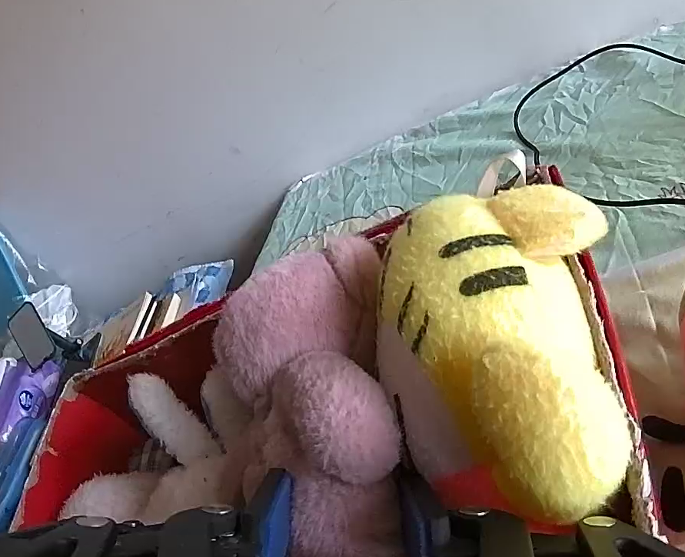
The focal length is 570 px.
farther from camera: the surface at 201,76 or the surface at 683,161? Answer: surface at 201,76
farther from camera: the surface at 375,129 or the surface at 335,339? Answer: surface at 375,129
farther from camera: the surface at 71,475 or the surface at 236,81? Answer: surface at 236,81
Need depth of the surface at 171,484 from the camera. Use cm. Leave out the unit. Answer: 21.4
